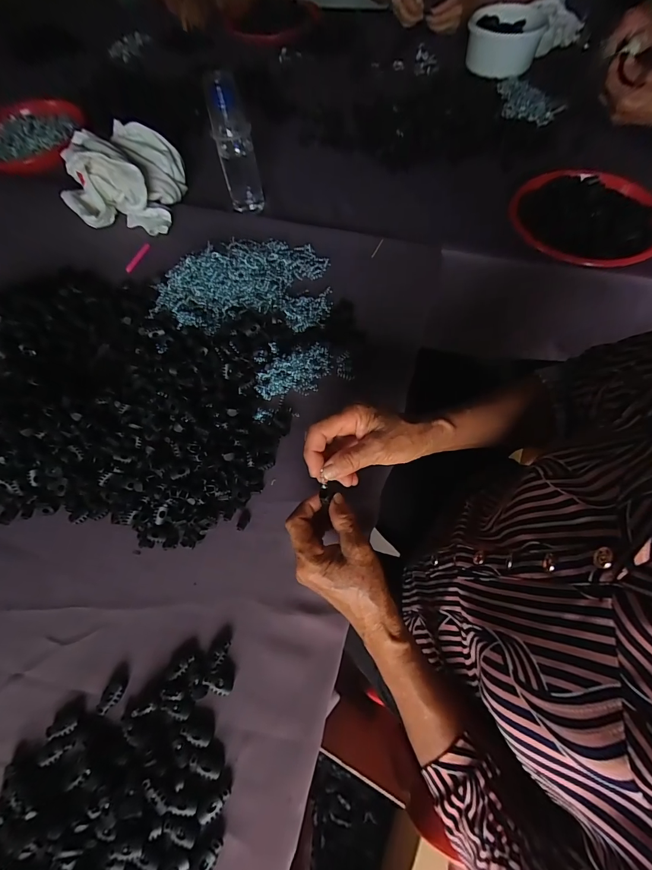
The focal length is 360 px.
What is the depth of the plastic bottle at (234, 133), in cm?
58.4
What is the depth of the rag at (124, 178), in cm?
62.1
